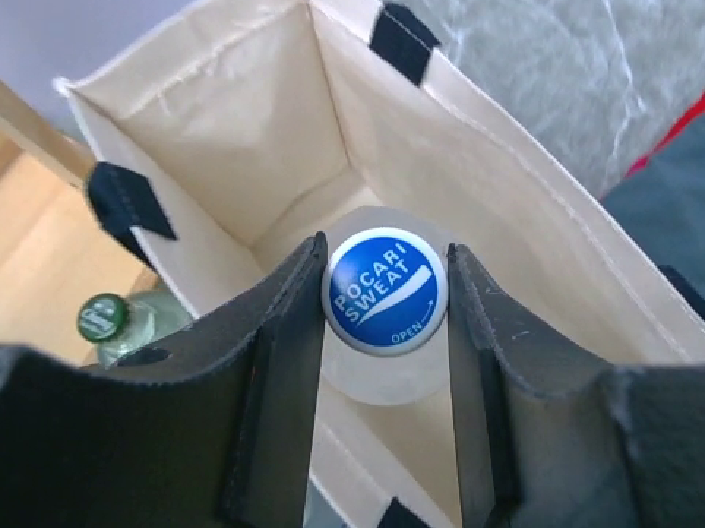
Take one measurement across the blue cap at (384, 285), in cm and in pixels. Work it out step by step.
Real size ≈ 2.9 cm
Endpoints: (384, 227), (384, 356)
Size in the image = 356 - 227 = 129 px
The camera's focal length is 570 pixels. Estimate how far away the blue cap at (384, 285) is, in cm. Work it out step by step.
Depth = focal length × real size / size in the image = 570 × 2.9 / 129 = 12.8 cm
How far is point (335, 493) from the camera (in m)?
0.20
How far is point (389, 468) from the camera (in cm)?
24.0
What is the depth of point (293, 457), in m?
0.10
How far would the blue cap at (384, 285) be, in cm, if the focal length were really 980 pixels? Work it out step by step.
Depth = focal length × real size / size in the image = 980 × 2.9 / 129 = 22.0 cm
